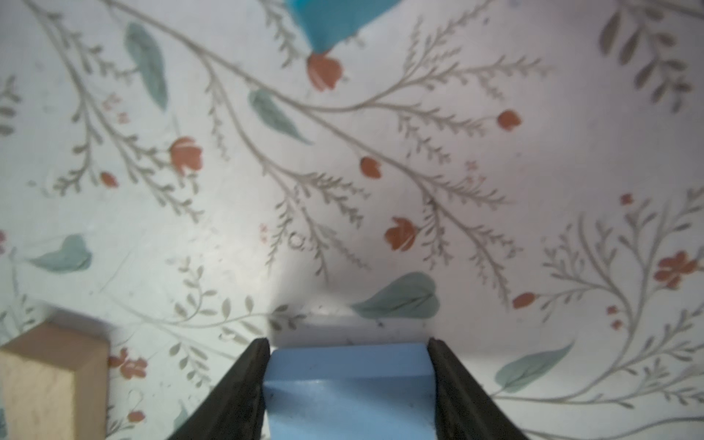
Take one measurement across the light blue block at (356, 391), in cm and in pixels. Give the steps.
Actual size ≈ 5.9 cm
Opposite edges: (264, 391), (435, 391)
Size in the image = 435 - 264 = 171 px
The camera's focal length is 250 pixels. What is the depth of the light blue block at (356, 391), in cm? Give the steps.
Distance from the camera = focal length × actual size / size in the image = 250 × 5.9 / 171 = 8.6 cm
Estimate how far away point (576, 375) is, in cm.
10.0
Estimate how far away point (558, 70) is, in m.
0.072
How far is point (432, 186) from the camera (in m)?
0.082
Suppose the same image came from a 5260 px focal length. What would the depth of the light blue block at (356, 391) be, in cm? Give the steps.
Distance from the camera = focal length × actual size / size in the image = 5260 × 5.9 / 171 = 181.5 cm
